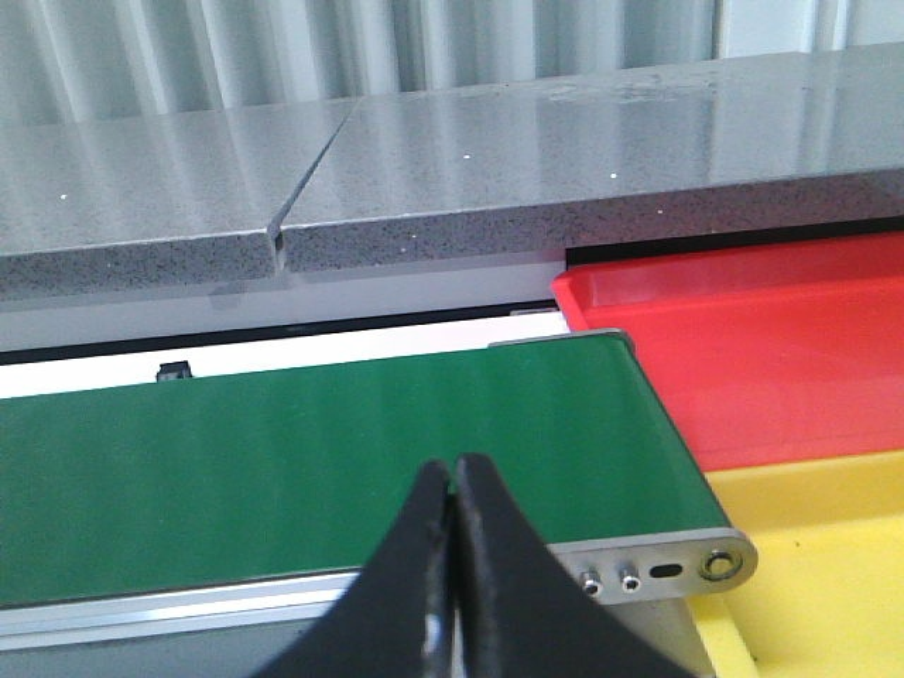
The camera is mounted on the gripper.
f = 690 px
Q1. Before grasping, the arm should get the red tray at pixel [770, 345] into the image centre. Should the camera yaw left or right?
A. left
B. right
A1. B.

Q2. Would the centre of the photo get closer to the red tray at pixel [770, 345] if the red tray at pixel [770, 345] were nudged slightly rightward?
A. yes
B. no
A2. B.

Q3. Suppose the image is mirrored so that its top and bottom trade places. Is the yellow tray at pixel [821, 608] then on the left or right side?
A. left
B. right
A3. B.

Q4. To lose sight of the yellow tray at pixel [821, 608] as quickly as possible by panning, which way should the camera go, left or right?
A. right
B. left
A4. B.

